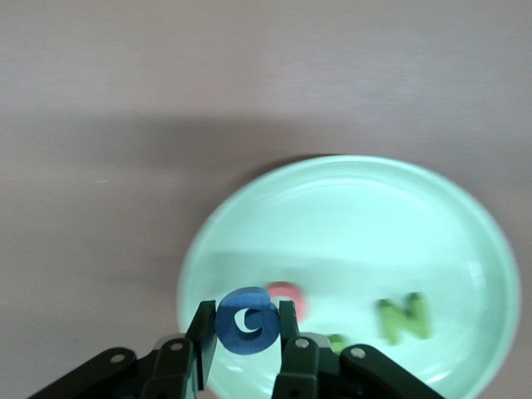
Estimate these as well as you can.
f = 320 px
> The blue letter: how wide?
2.9 centimeters
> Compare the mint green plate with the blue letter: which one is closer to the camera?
The blue letter
